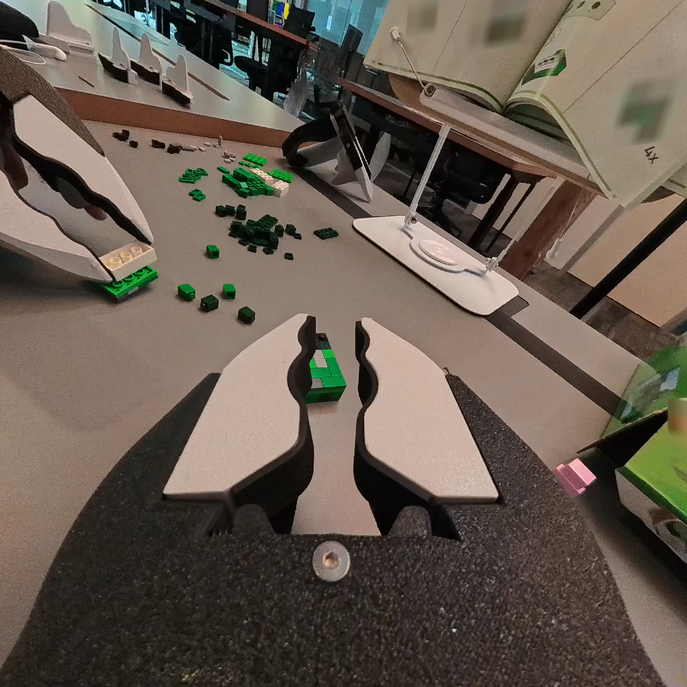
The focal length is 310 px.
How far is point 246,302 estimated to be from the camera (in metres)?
0.25

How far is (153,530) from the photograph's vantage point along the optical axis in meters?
0.06

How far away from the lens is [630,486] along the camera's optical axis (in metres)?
0.20

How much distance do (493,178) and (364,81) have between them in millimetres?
3266

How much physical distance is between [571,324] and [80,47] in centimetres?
87.7

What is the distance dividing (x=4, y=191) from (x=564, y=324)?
559mm

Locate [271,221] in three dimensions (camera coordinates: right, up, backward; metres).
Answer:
(-0.085, 0.141, -0.362)

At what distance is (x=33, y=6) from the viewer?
0.65 meters

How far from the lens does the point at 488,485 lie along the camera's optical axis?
0.07m

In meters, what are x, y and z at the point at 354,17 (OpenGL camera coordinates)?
(0.128, 4.246, -4.111)

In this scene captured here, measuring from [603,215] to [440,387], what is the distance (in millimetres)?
3782

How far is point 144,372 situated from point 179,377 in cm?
1.9

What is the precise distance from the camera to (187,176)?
1.233ft

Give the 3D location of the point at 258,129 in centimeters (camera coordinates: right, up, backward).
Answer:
(-15.4, 38.5, -56.0)

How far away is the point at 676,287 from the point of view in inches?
107.54

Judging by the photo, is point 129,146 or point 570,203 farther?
point 570,203

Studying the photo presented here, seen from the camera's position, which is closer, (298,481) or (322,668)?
(322,668)

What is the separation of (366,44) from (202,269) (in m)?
5.43

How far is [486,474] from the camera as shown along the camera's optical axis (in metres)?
0.07

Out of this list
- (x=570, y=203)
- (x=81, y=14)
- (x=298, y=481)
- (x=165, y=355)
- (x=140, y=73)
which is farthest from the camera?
(x=570, y=203)

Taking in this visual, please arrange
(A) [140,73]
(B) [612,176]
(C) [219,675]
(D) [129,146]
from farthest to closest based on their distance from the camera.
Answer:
(A) [140,73]
(D) [129,146]
(B) [612,176]
(C) [219,675]

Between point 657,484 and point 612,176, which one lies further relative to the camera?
point 612,176

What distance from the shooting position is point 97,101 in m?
0.40
